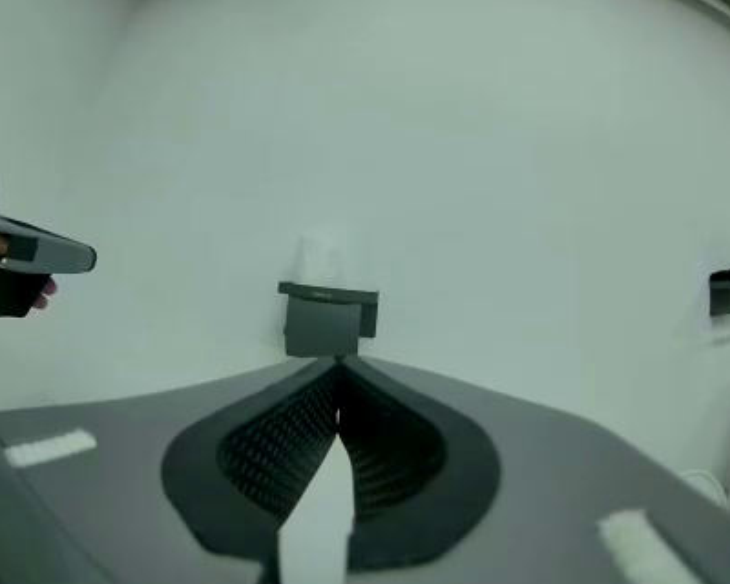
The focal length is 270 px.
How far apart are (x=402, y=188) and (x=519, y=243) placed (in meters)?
0.310

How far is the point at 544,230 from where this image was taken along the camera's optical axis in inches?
23.55

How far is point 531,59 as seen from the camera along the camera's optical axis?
0.572 meters

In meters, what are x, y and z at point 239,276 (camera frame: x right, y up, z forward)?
(-0.313, 0.030, 0.654)

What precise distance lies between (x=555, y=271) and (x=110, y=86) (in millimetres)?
1775

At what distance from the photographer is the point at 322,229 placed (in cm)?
63.7

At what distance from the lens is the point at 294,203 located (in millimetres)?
639

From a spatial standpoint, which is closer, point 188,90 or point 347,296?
point 347,296

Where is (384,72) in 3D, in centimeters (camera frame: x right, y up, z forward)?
(6.4, 60.5, 61.0)

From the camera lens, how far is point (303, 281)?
59.5 cm

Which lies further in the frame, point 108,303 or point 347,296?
point 108,303

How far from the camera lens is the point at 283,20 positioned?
2.060ft

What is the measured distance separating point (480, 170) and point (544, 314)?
37.8 cm

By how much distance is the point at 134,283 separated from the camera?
0.689m

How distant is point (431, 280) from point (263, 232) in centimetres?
42.4

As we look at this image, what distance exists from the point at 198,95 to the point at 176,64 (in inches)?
9.98

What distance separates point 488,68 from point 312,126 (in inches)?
21.30

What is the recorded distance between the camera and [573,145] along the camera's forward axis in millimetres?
578

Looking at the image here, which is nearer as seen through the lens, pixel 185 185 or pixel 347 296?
pixel 347 296

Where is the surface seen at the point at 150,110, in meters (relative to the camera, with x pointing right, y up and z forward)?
(-0.775, 0.610, 0.673)

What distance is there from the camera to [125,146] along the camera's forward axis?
0.684 m
